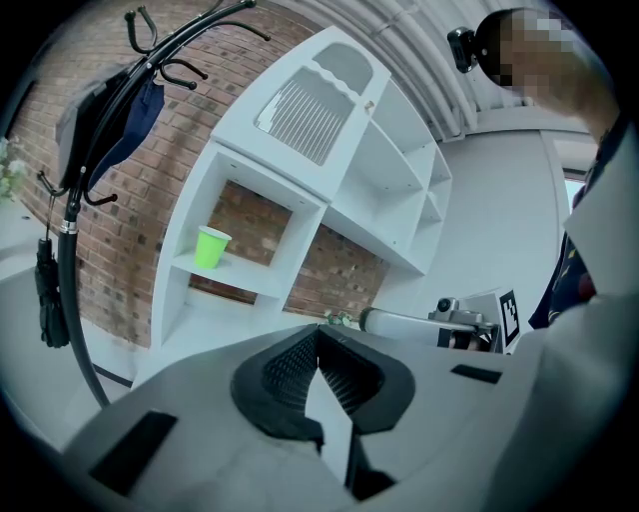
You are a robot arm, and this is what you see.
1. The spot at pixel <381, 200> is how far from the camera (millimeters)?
742mm
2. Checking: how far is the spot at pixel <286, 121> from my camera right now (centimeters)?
27.2cm
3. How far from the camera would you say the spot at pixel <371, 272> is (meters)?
0.977m
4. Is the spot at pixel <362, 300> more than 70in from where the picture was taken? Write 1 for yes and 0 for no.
0
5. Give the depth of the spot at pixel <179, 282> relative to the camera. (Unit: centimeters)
32.0cm
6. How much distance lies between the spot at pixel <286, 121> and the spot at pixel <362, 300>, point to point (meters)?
1.033m
